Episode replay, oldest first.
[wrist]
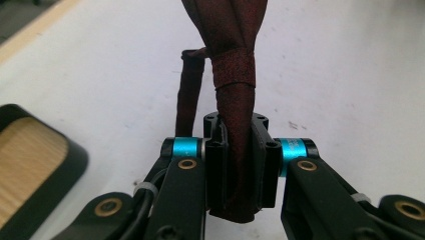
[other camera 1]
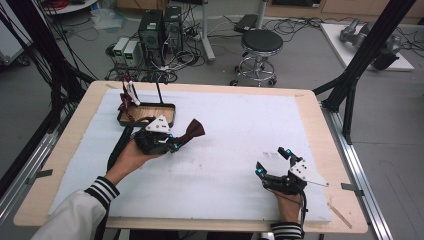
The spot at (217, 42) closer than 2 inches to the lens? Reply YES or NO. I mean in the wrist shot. NO.
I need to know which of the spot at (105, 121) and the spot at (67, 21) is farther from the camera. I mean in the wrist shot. spot at (67, 21)
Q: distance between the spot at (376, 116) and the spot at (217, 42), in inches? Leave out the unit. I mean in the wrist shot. 7.2
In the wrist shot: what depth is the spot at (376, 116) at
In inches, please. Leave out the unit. 7.6
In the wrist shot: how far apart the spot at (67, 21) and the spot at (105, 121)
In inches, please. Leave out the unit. 7.3
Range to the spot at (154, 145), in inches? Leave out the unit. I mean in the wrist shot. 7.8
